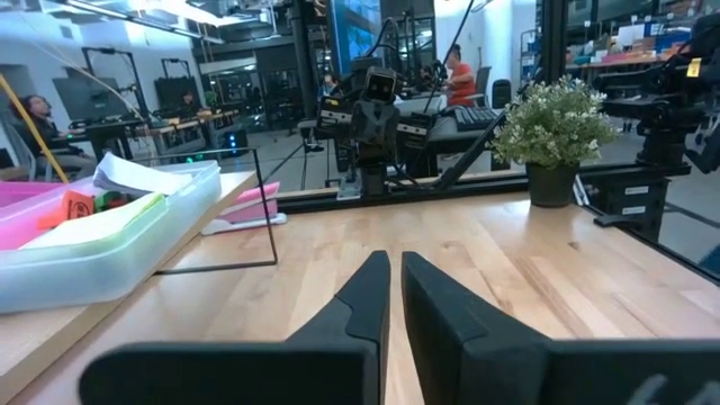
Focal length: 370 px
1. Distance of the spot at x=162, y=56 from the lens?
~13.8 ft
2. What's the range from the camera to the spot at x=60, y=73?
~12.3 ft
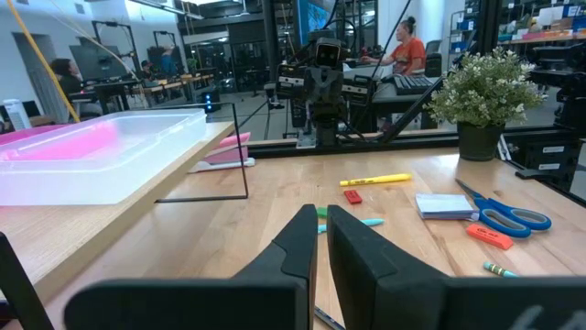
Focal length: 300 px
3. Distance of the spot at x=95, y=70 from the lens?
~12.8 ft
4. What's the range from the camera to the spot at x=455, y=237?
~1.3 ft
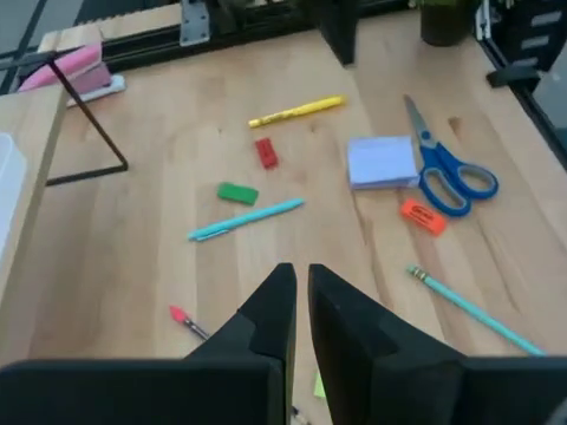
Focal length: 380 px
5. Distance of the spot at x=216, y=162 from the lens?
~1.6 ft
6. What's the range from the camera to the spot at x=370, y=174?
~1.5 ft
